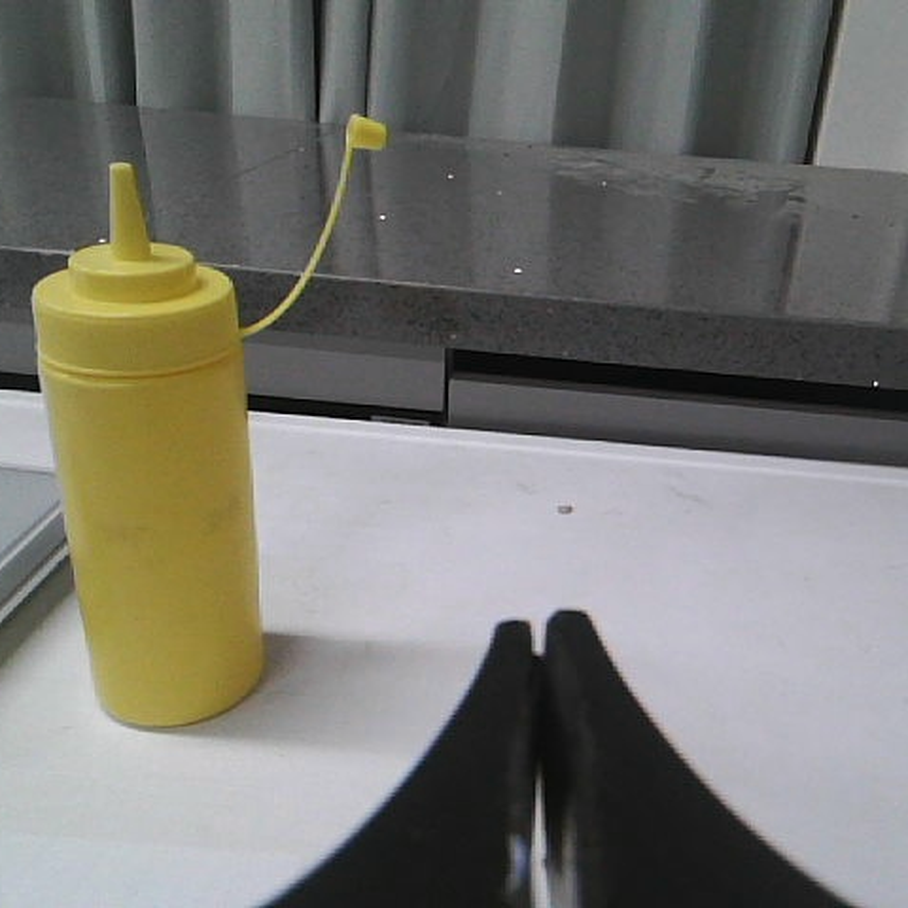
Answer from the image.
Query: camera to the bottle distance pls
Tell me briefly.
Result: I'd estimate 28.6 cm.
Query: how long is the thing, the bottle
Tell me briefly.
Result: About 20.0 cm, I think.
